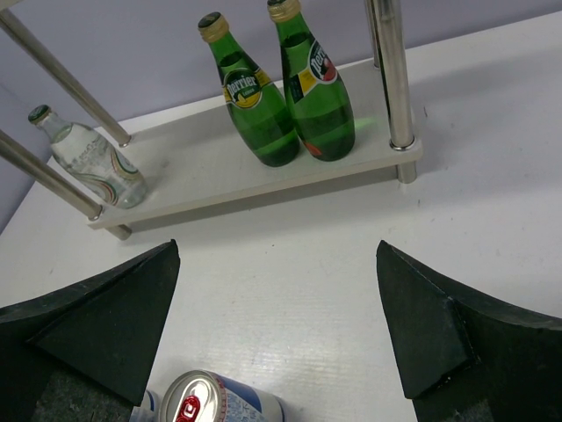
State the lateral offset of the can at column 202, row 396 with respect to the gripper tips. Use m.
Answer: left: 0.057 meters
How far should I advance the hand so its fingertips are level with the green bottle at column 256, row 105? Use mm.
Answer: 244 millimeters
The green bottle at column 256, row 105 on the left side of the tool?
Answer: yes
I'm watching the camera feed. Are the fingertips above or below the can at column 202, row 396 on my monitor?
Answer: above
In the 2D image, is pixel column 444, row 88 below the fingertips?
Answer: no
